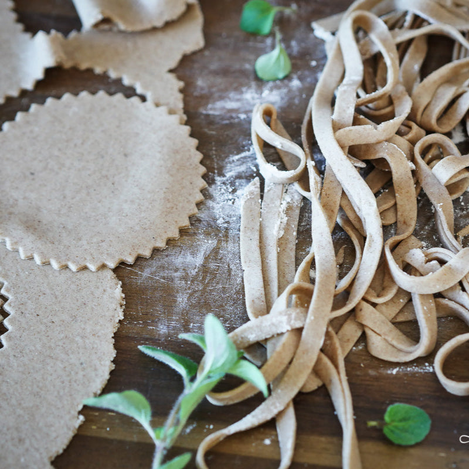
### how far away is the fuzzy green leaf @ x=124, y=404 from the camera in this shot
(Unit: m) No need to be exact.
About 0.27 m

